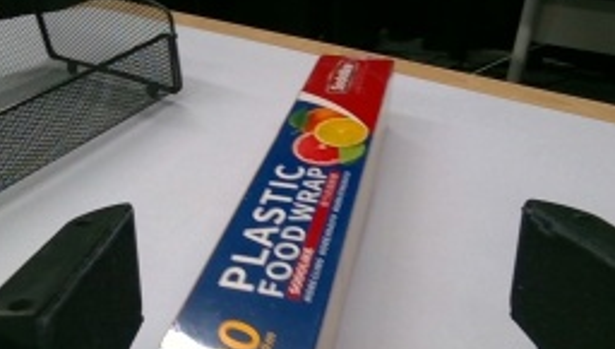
(1) What's the range from the camera to point <243, 46>? Give it in centimeters.
Solution: 53.7cm.
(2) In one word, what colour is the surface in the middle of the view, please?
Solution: White
(3) Let me check the distance from the box at <291, 268> to point <342, 261>. Give it in centimeters.
Solution: 2.4cm.
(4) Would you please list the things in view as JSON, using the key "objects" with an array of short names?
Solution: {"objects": ["plastic food wrap box", "black wire mesh basket", "black gripper fingers", "white surface"]}
(5) depth of the box at <291, 268>
Give it in centimeters.
Solution: 20.1cm.
(6) In this picture, how far from the camera is point <452, 126>? Give it in centimeters.
Solution: 40.3cm.
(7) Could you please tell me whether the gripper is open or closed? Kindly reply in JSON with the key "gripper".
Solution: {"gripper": "open"}
